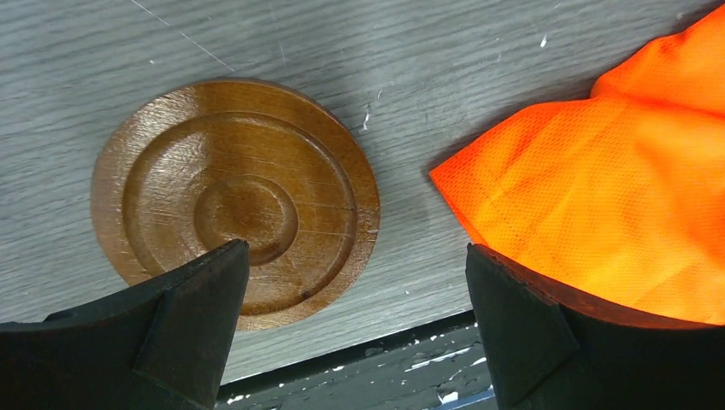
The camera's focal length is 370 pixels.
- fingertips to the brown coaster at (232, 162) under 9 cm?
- yep
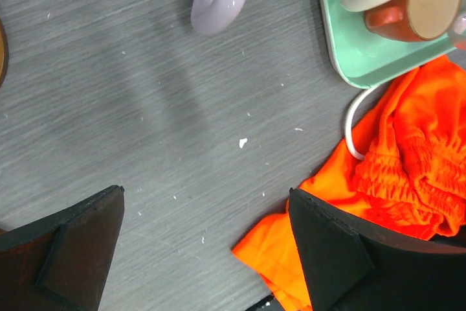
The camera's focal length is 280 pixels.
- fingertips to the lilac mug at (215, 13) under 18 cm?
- yep
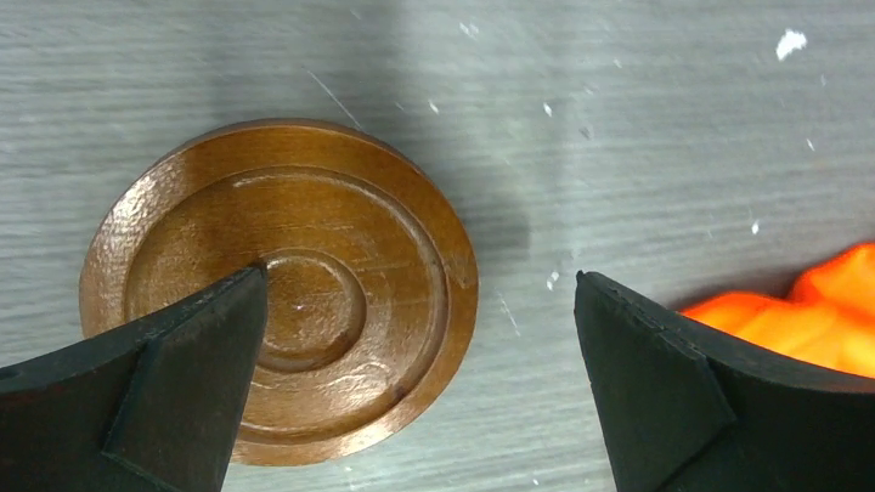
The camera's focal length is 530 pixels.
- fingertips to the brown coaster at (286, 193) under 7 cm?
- yep
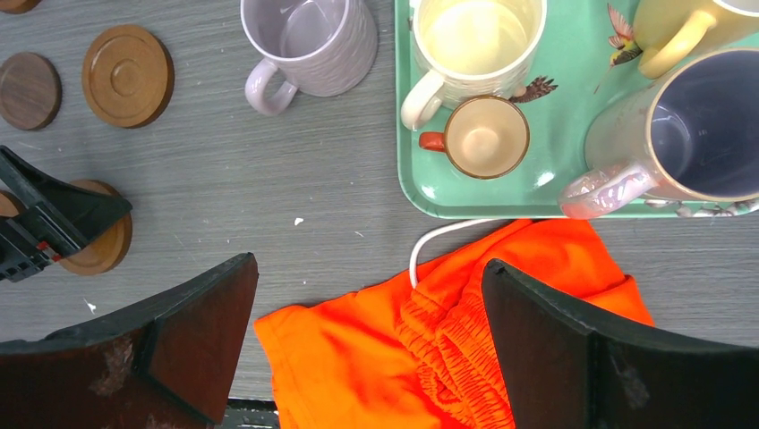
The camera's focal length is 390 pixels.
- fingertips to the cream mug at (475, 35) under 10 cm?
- nope
